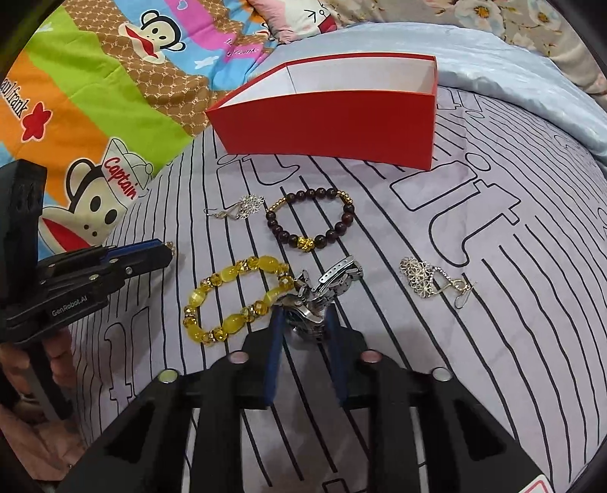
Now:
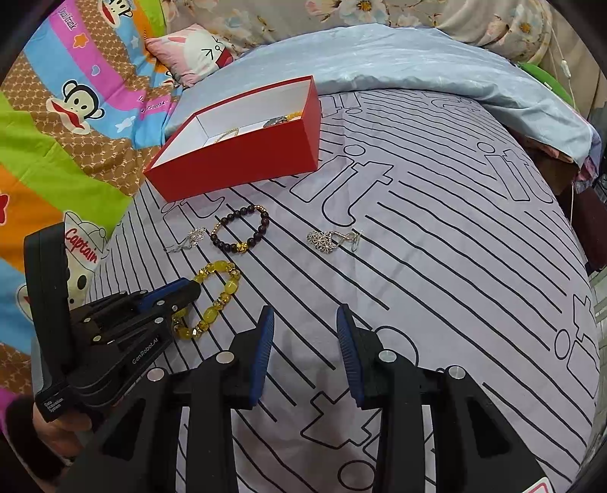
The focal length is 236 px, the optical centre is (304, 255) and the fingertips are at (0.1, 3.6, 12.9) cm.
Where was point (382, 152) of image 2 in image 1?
[509, 177]
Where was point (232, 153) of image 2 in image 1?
[325, 111]
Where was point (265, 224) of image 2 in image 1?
[347, 222]
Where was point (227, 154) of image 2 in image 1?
[317, 111]
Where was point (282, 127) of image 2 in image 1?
[399, 97]
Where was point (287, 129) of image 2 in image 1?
[406, 100]
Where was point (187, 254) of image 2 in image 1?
[230, 226]
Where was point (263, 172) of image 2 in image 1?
[359, 149]
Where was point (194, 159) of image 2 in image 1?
[273, 108]
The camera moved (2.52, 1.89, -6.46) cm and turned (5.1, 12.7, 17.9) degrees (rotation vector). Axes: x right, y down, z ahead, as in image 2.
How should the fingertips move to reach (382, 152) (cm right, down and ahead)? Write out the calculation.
Same point in image 1: (509, 177)
Lens distortion: too large to triangulate
Estimated depth ≈ 24.0 cm
Right of the camera ≈ 8.9 cm
Down from the camera ≈ -11.8 cm
From the fingertips = (right, down, depth) - fingertips = (8.9, -11.8, 24.0) - (0.1, 3.6, 12.9) = (8.8, -15.4, 11.1) cm
Between the fingers? no
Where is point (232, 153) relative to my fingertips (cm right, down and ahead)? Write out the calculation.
Same point in image 1: (325, 111)
Lens distortion: too large to triangulate
Estimated depth ≈ 22.6 cm
Right of the camera ≈ -7.7 cm
Down from the camera ≈ -10.9 cm
From the fingertips = (right, down, depth) - fingertips = (-7.7, -10.9, 22.6) - (0.1, 3.6, 12.9) = (-7.8, -14.5, 9.7) cm
Between the fingers? no
